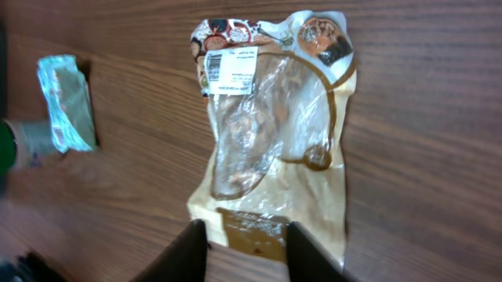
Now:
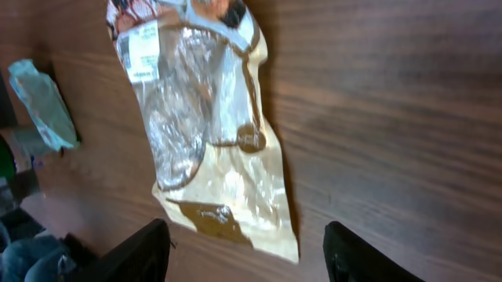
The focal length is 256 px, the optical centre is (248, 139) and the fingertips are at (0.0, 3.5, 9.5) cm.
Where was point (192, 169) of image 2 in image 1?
[254, 181]
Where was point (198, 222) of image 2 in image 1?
[235, 235]
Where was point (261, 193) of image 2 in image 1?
[321, 209]
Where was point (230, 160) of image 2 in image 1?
[297, 175]
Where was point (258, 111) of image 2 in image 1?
[333, 135]
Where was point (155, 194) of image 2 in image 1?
[194, 205]
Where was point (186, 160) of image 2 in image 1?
[250, 171]
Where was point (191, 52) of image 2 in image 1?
[287, 78]
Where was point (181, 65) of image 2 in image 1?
[274, 87]
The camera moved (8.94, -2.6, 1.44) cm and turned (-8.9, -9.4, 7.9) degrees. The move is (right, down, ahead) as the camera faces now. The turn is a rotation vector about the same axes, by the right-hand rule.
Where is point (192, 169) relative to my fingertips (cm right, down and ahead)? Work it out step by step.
In image 1: (254, 181)
Lens distortion: small
With the camera's turn undone = (254, 181) rotated by (8.9, 9.4, -7.9) degrees = (299, 137)
Parallax in x = 299 − 192 = 107 px
Pixels from centre = 299 − 248 = 51 px
Depth = (focal length × move right − pixels from centre × move ahead) / parallax = (256 × 8.94 − 51 × 1.44) / 107 = (2288.64 − 73.44) / 107 = 2215.2 / 107 = 20.7 cm
Right of the camera = (x − centre x) × depth / focal length = (192 − 248) × 20.7 / 256 = -4.5 cm
Down from the camera = (y − centre y) × depth / focal length = (169 − 139) × 20.7 / 256 = 2.4 cm
From the fingertips = (right, down, depth) − fingertips = (-4.5, 2.4, 20.7) − (0.0, 3.5, 9.5) = (-4.5, -1.1, 11.2) cm
Would the fingertips close on that exact spot? no
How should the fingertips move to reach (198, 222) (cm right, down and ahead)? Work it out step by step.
In image 1: (235, 235)
Lens distortion: small
With the camera's turn undone = (235, 235) rotated by (8.9, 9.4, -7.9) degrees = (287, 190)
Parallax in x = 287 − 198 = 89 px
Pixels from centre = 287 − 248 = 39 px
Depth = (focal length × move right − pixels from centre × move ahead) / parallax = (256 × 8.94 − 39 × 1.44) / 89 = (2288.64 − 56.16) / 89 = 2232.48 / 89 = 25.1 cm
Right of the camera = (x − centre x) × depth / focal length = (198 − 248) × 25.1 / 256 = -4.9 cm
Down from the camera = (y − centre y) × depth / focal length = (222 − 139) × 25.1 / 256 = 8.1 cm
From the fingertips = (right, down, depth) − fingertips = (-4.9, 8.1, 25.1) − (0.0, 3.5, 9.5) = (-4.9, 4.6, 15.6) cm
Would the fingertips close on that exact spot? no
